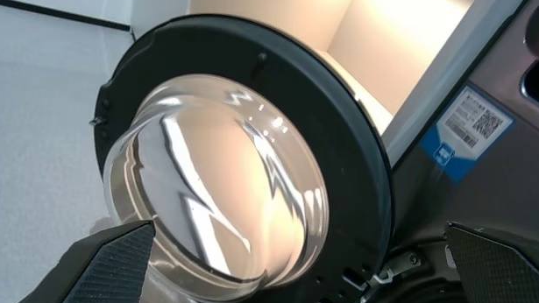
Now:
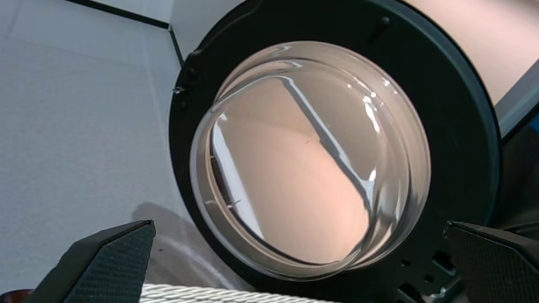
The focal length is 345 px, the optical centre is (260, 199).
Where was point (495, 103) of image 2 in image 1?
[388, 125]
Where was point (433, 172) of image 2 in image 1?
[330, 196]
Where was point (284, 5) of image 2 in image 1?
[173, 42]
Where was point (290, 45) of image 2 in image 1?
[185, 79]
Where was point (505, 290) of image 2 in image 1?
on the gripper
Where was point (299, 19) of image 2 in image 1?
[189, 55]
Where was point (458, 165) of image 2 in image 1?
[351, 190]
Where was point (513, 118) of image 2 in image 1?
[403, 140]
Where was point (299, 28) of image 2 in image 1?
[191, 63]
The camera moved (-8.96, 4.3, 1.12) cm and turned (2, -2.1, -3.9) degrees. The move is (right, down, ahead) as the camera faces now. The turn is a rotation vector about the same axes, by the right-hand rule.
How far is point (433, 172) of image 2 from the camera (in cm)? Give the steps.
In image 1: (330, 196)
Lens distortion: small
With the camera's turn undone = (330, 196) rotated by (-2, 2.1, 3.9) degrees = (343, 213)
Disparity in x = 343 - 433 = -90 px
Pixels from centre = 343 - 260 = 83 px
Depth = (focal length × move right - pixels from centre × move ahead) / disparity = (345 × (-8.96) - 83 × 1.12) / (-90) = (-3091.2 - 92.96) / (-90) = -3184.16 / (-90) = 35.4 cm
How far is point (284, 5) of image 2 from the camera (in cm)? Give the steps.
In image 1: (173, 42)
Lens distortion: small
With the camera's turn undone = (173, 42) rotated by (-2, 2.1, 3.9) degrees = (198, 53)
Disparity in x = 198 - 284 = -86 px
Pixels from centre = 198 - 260 = -62 px
Depth = (focal length × move right - pixels from centre × move ahead) / disparity = (345 × (-8.96) - (-62) × 1.12) / (-86) = (-3091.2 - (-69.44)) / (-86) = -3021.76 / (-86) = 35.1 cm
